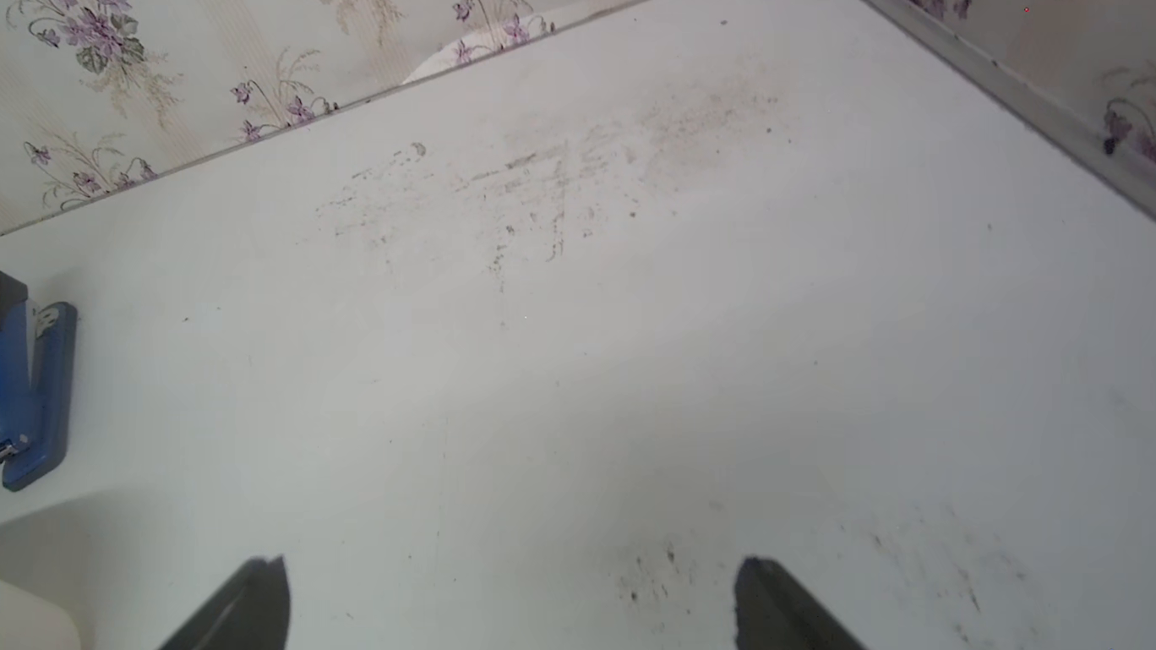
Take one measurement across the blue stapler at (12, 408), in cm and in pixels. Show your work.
Physical size ≈ 14.1 cm
Opposite edges: (6, 487), (22, 283)
Size in pixels = √((22 − 6)² + (487 − 283)²) = 205 px
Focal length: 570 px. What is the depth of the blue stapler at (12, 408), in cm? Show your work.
Distance from the camera = focal length × physical size / size in pixels = 570 × 14.1 / 205 = 39.2 cm
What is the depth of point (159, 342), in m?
0.407
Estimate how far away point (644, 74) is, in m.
0.449
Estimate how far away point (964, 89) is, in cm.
35.2
